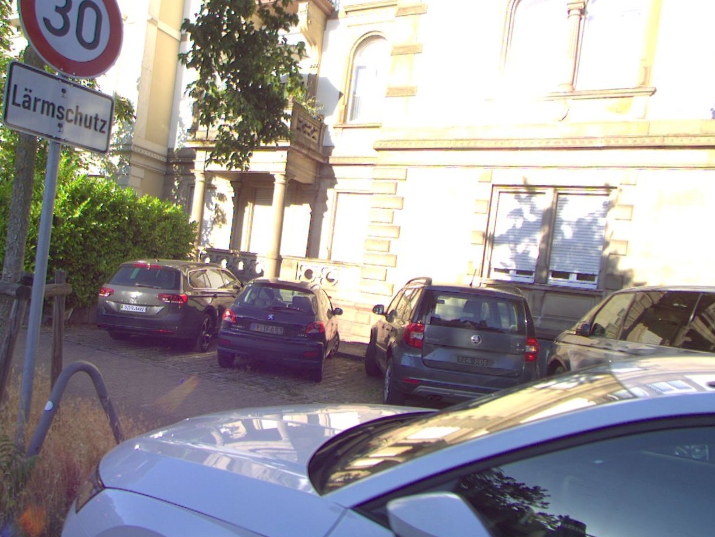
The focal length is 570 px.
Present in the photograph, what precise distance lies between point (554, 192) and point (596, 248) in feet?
4.28

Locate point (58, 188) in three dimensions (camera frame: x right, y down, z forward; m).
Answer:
(-5.46, -1.42, 9.96)

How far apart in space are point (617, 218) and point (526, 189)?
1774 mm

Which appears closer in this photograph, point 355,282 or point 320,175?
point 355,282

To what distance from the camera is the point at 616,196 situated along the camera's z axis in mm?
11515

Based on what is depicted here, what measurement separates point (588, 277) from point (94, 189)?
987 cm

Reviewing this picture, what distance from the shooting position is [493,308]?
8.44m

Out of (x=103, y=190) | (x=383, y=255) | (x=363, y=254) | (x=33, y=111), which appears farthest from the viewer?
(x=363, y=254)

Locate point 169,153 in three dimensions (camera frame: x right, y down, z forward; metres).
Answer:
(-6.09, -3.61, 18.12)

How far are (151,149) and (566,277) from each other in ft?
41.0

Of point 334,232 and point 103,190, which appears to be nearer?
point 103,190

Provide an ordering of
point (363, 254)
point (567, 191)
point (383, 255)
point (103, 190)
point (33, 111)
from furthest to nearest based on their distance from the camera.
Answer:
point (363, 254)
point (383, 255)
point (567, 191)
point (103, 190)
point (33, 111)

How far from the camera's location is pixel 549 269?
11.9 metres

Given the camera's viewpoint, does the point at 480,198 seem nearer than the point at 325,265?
Yes

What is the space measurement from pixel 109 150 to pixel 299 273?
1114 cm

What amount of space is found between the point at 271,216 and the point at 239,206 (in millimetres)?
2911

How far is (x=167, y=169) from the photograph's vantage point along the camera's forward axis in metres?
18.2

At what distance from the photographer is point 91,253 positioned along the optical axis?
10324 millimetres

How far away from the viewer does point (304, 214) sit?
51.7ft

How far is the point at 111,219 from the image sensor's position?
35.0 feet

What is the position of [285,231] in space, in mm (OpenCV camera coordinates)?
(-2083, -1037, 16278)

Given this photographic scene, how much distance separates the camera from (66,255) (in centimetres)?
1001

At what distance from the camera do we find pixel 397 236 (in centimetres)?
1308
